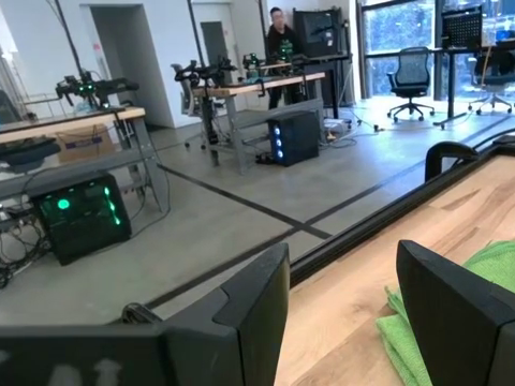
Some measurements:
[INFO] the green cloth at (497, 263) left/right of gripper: Right
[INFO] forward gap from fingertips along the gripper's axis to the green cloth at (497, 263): 0.189 m
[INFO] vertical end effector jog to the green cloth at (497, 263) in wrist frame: 0.115 m down
